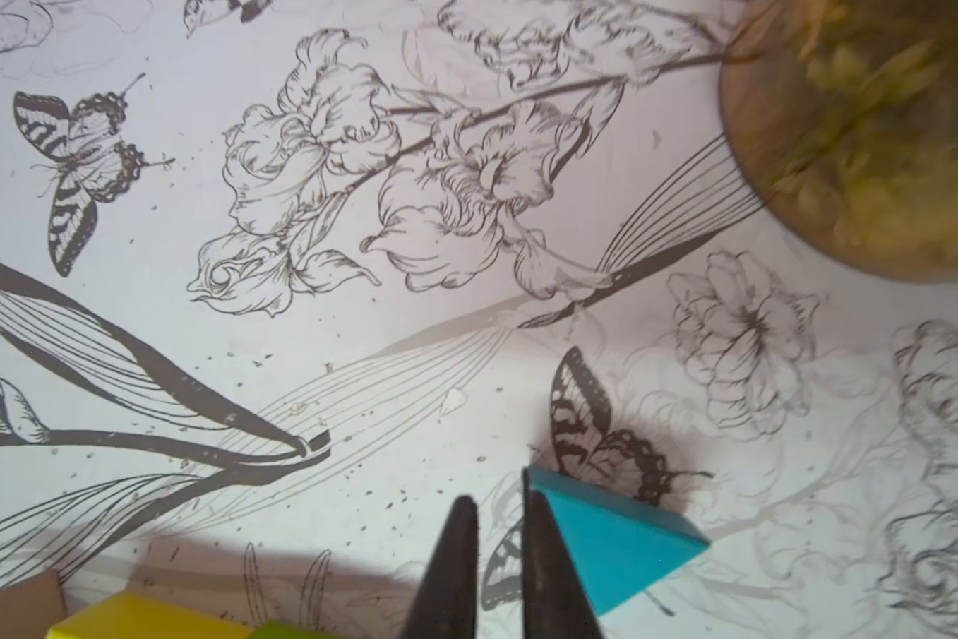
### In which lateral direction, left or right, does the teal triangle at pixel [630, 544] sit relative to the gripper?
right

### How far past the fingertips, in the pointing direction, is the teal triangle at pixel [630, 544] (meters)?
0.032

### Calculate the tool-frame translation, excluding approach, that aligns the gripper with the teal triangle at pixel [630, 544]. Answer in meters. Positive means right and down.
[0.040, 0.054]

